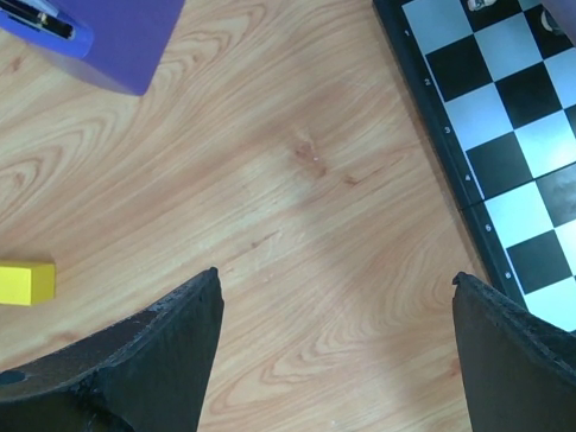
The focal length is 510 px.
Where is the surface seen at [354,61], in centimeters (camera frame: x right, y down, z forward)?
(4.3, -10.0, 33.0)

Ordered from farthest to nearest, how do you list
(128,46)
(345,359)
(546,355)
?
(345,359) → (128,46) → (546,355)

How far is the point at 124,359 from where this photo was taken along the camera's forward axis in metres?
0.09

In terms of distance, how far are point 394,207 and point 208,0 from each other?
18.2 cm

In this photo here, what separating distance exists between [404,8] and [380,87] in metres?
0.05

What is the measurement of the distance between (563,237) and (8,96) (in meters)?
0.38

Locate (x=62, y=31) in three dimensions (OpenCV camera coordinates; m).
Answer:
(-0.125, -0.103, 0.302)

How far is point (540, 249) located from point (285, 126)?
179 millimetres

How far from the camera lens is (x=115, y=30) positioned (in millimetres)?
302

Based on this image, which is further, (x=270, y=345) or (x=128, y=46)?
(x=270, y=345)

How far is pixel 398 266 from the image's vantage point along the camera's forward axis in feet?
1.08

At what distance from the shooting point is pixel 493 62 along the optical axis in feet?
0.98

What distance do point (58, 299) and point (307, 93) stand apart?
0.732 ft

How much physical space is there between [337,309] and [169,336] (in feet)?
0.80

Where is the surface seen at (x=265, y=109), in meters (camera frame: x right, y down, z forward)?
(-0.014, -0.070, 0.341)

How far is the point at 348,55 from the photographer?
13.00 inches

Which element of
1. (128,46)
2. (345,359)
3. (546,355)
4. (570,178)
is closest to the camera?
(546,355)

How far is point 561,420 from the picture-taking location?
73 millimetres

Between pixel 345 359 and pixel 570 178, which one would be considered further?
pixel 345 359

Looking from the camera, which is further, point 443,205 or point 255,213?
point 255,213

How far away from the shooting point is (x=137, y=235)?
0.36m

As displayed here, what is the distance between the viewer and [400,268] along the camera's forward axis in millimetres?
330

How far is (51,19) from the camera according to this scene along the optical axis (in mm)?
302
